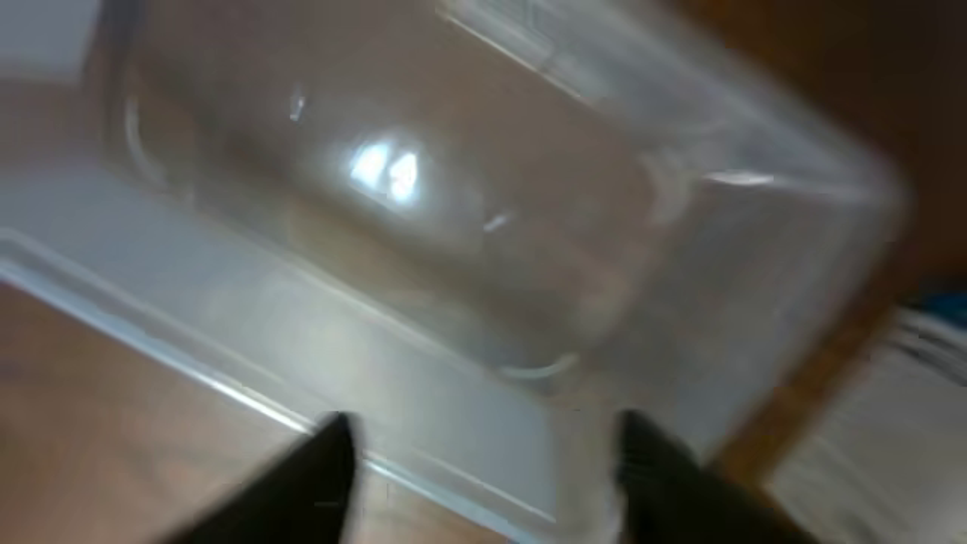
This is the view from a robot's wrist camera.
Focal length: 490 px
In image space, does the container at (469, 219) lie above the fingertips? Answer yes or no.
Yes.
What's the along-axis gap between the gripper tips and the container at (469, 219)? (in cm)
Along where the gripper points, the separation between its tips and the container at (469, 219) is 18.5 cm.
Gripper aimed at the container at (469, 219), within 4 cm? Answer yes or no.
yes
